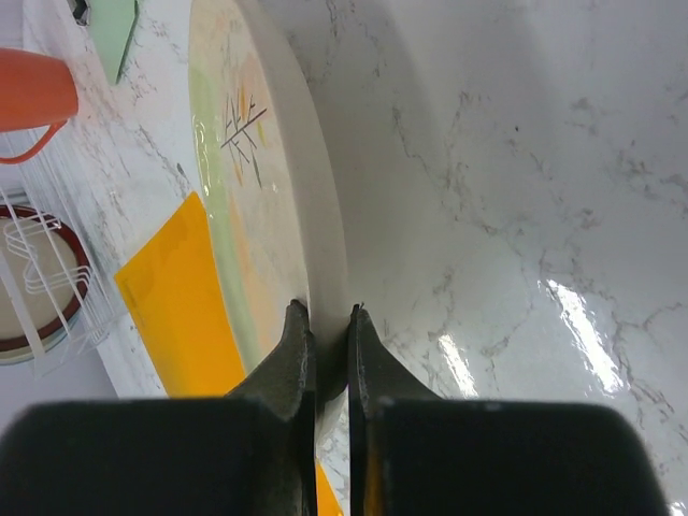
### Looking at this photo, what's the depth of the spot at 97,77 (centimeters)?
39.6 centimeters

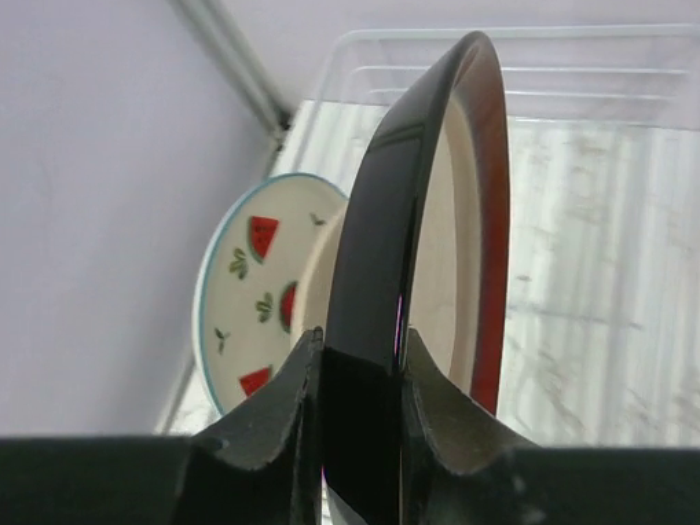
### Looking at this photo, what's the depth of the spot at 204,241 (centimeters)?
59.9 centimeters

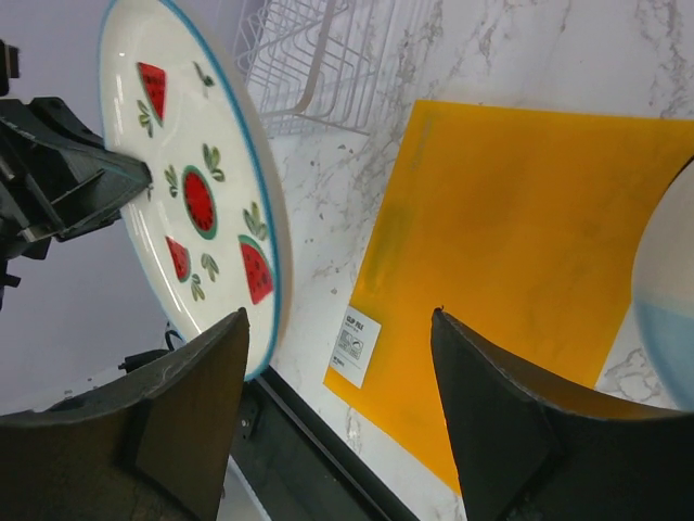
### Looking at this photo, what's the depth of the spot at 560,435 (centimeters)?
6.1 centimeters

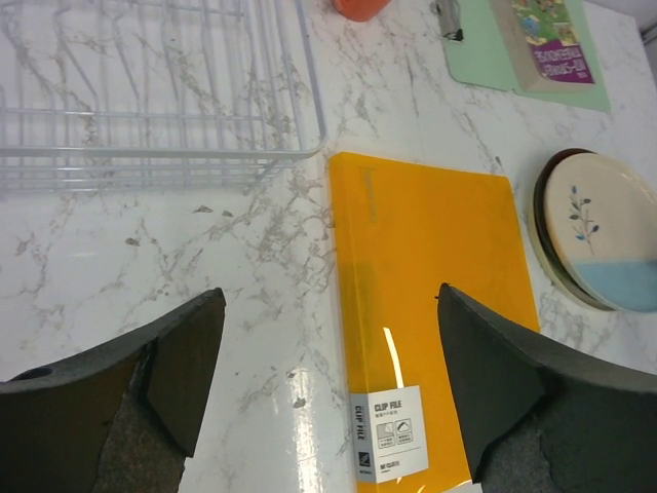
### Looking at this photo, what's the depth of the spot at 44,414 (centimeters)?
5.8 centimeters

